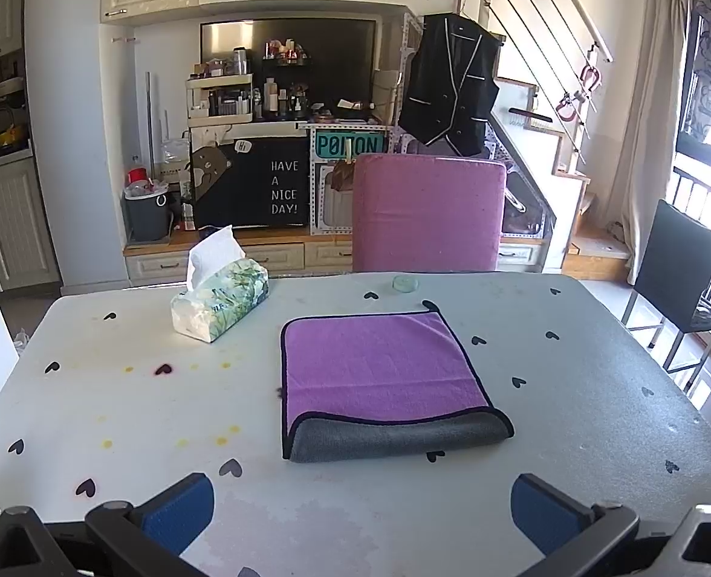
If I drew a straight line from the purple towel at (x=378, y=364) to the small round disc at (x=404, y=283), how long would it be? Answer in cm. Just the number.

27

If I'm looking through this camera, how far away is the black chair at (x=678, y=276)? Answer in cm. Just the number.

158

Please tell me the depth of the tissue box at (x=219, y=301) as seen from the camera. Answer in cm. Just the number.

71

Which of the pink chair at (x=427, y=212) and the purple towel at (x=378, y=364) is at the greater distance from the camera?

pink chair

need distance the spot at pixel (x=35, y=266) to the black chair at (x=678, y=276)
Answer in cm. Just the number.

328

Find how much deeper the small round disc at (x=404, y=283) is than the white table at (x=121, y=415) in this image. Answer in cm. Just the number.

36

